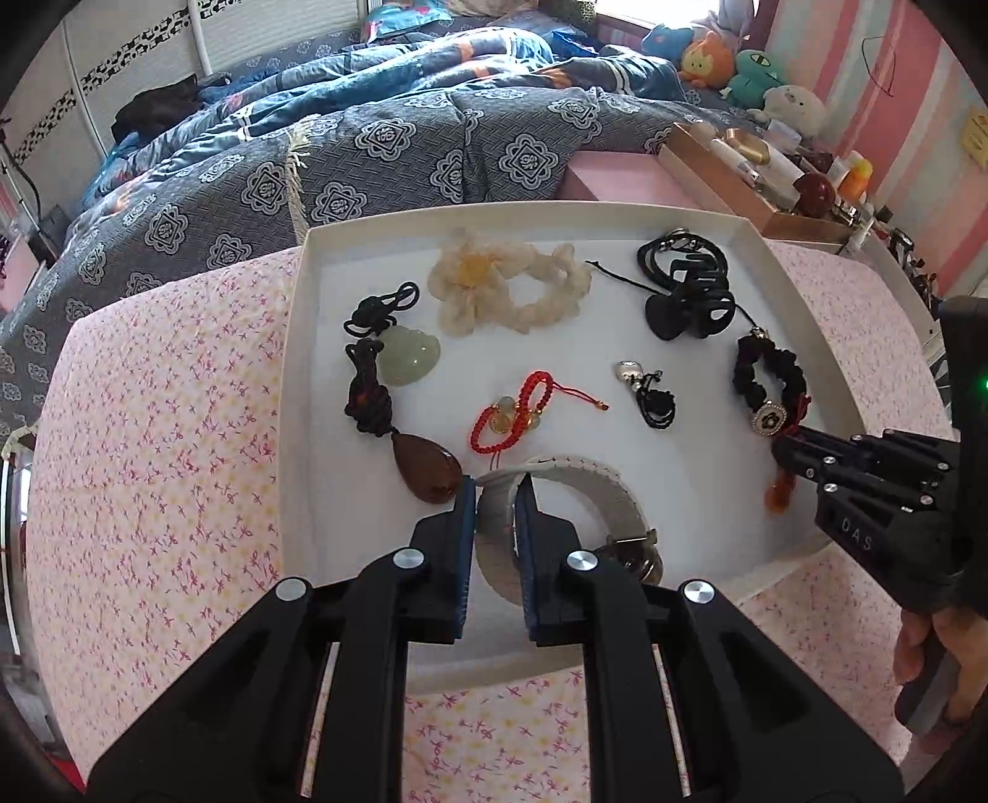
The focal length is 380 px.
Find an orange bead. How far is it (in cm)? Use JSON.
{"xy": [777, 497], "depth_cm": 17.0}
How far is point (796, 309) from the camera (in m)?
0.209
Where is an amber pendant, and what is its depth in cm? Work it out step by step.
Location: (428, 472)
Edges: (411, 493), (432, 441)
Span in the image = √((432 - 411)² + (493 - 441)²) = 56 px
True span ≈ 2.5 cm
Distance = focal length × true span / span in the image = 380 × 2.5 / 56 = 17.0 cm
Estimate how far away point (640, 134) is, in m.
0.473
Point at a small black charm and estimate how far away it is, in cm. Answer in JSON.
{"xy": [651, 399], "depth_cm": 18.4}
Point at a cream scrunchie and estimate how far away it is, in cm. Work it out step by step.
Location: (506, 291)
Edges: (427, 278), (582, 299)
Span in the image = √((582 - 427)² + (299 - 278)²) = 156 px
True span ≈ 9.0 cm
Distance = focal length × true span / span in the image = 380 × 9.0 / 156 = 21.9 cm
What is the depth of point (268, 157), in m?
0.372
